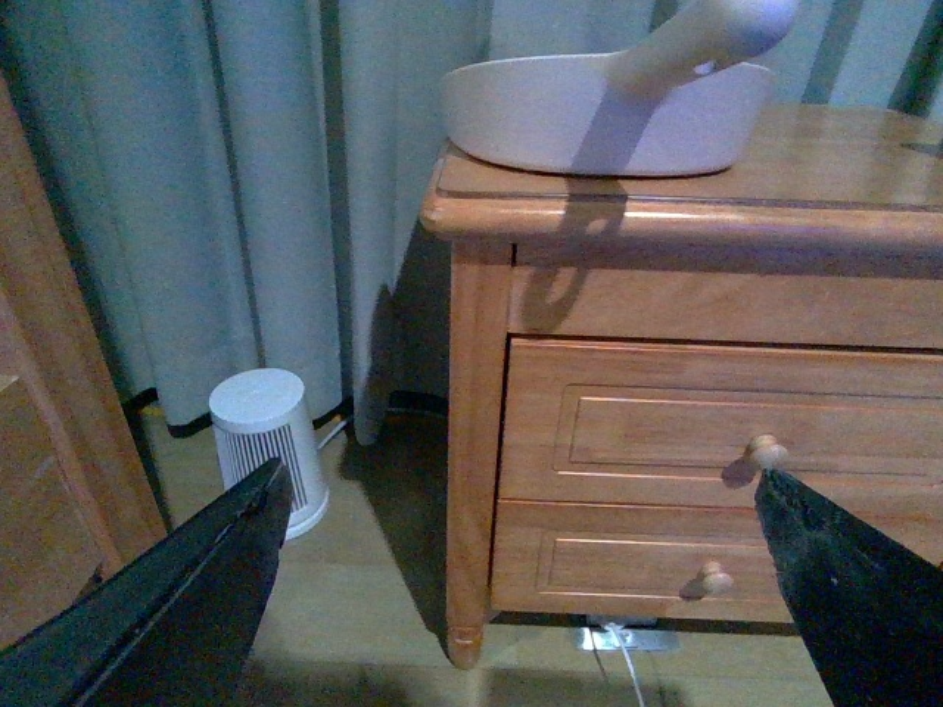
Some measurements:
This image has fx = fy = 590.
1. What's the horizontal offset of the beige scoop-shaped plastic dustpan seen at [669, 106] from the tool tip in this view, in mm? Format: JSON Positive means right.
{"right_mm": 101}
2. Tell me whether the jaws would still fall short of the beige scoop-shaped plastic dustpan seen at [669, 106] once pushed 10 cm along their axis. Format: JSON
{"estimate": true}
